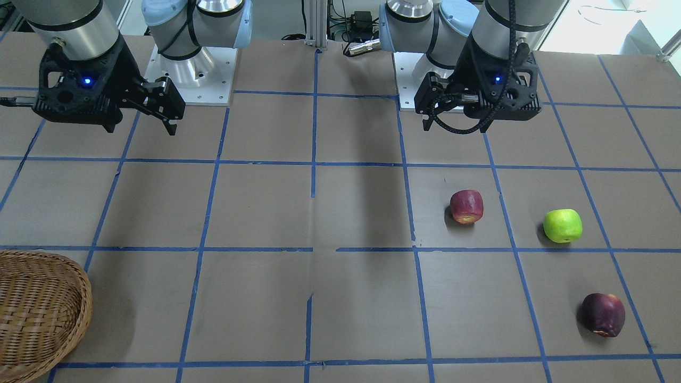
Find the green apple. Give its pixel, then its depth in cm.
(560, 225), 84.0 cm
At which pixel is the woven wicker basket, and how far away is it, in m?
(46, 300), 0.752 m
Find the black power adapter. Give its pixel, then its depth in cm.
(360, 30), 222.4 cm
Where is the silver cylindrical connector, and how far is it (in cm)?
(370, 45), 117.2 cm
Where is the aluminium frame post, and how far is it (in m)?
(315, 32), 1.149 m
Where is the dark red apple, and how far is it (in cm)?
(604, 314), 74.6 cm
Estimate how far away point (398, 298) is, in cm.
80.6
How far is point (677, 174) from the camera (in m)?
1.001
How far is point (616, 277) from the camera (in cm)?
85.4
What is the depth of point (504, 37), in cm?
40.3
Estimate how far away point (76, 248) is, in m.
0.829
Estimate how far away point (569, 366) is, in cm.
75.3
